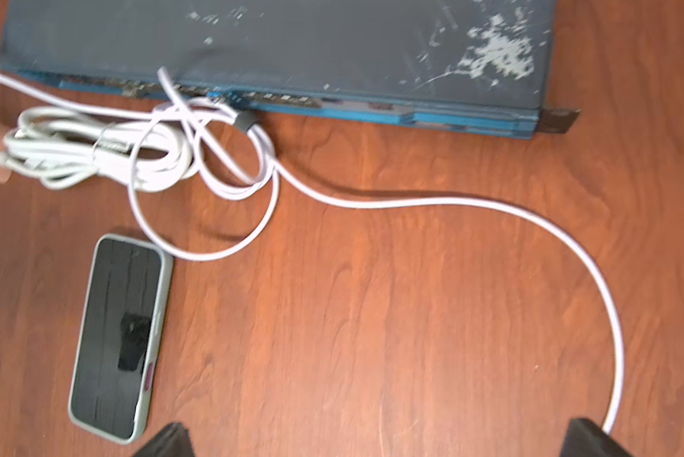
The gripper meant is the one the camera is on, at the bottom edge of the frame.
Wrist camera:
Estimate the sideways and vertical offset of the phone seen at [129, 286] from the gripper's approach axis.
Left by 20.8 centimeters; down by 10.3 centimeters

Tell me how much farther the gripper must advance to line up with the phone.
About 20.5 centimeters

